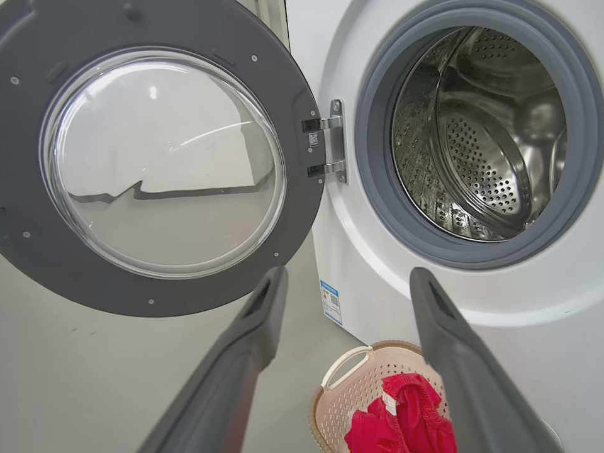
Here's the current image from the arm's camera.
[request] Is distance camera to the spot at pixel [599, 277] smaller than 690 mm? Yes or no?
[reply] yes
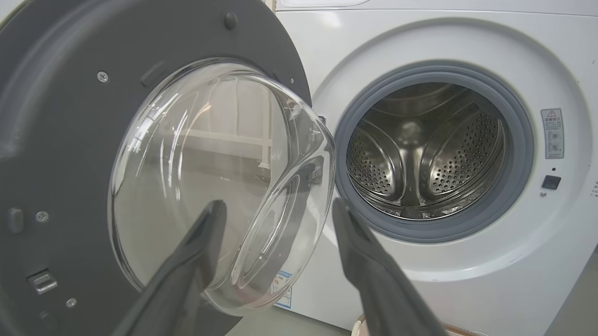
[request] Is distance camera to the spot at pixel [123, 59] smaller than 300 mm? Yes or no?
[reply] yes
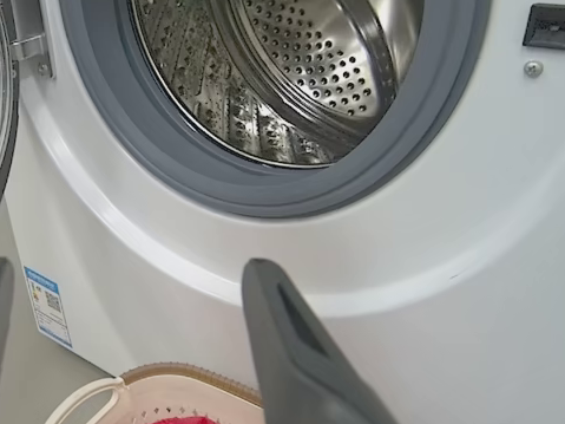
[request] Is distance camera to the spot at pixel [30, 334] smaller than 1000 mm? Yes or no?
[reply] yes
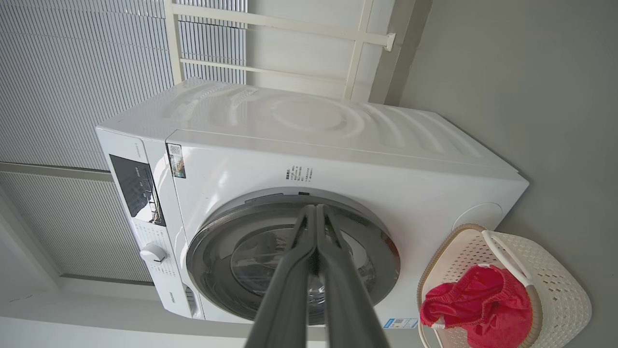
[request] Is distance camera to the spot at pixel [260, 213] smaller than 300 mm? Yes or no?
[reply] no
